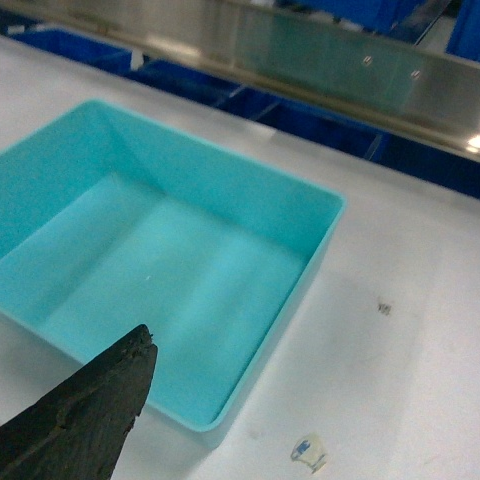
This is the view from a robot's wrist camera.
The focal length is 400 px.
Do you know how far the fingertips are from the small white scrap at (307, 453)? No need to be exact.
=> 0.26 m
